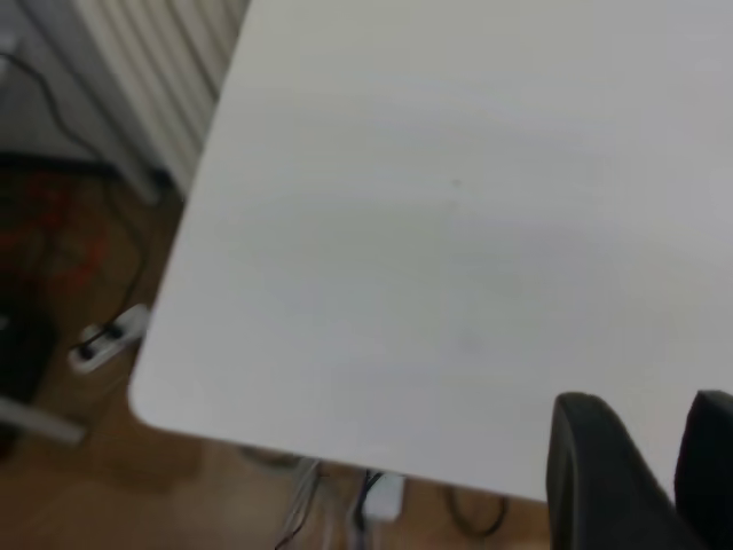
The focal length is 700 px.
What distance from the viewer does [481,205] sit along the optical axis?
561 mm

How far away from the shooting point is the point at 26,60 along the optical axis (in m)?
1.421

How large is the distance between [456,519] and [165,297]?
1.147 m

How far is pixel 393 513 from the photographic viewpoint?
1534mm

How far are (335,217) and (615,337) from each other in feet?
0.773

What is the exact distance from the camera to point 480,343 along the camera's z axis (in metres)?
0.520

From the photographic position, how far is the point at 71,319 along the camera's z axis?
5.970ft

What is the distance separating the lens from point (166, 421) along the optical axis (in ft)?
1.736

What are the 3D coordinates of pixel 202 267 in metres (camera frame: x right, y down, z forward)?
(-0.140, -0.013, 0.573)

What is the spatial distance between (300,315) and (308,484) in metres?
1.145

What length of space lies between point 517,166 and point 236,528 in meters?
1.284

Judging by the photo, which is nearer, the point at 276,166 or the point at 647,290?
the point at 647,290

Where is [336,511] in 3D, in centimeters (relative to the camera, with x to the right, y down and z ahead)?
(-8.5, 51.0, 157.3)

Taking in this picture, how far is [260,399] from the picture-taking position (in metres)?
0.526

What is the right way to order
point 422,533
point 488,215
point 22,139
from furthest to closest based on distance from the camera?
point 22,139
point 422,533
point 488,215

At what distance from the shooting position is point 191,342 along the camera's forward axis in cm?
55.0

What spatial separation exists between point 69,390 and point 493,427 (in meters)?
1.531

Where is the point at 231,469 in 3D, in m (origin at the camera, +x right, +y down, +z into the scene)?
(-0.332, 0.435, 1.646)

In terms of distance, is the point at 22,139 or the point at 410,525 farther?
the point at 22,139

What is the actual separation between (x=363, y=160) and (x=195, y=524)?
1.273 m

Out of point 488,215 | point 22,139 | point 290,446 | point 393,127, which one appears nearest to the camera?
point 290,446

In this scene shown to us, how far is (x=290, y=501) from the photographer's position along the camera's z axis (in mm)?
1599

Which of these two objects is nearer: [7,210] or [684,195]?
[684,195]
